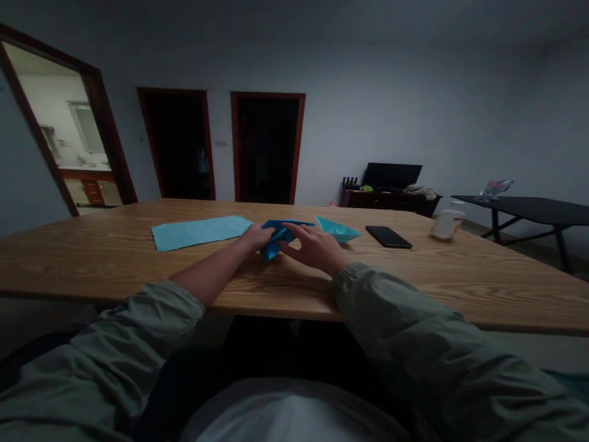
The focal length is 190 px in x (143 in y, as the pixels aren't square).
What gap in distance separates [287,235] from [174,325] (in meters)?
0.280

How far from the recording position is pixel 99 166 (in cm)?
243.8

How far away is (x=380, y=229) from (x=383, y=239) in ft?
0.283

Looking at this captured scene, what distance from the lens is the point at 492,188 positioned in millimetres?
1565

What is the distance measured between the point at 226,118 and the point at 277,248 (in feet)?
8.476

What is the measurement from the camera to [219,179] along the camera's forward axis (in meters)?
2.597

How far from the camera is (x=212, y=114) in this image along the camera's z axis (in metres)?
2.154

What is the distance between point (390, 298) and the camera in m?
0.273

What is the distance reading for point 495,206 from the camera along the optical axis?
5.381 ft

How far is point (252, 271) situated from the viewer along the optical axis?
380 millimetres

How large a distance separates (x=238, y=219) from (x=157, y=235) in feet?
0.835

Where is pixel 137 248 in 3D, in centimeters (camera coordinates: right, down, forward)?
(-37.8, 8.9, 44.0)

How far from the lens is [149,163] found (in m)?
2.365

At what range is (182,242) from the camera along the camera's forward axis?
0.482 m

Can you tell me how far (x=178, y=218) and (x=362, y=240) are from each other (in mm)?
624

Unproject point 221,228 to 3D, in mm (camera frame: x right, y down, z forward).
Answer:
(-231, 31, 592)

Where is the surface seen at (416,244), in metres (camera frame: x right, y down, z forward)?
(0.346, 0.090, 0.570)
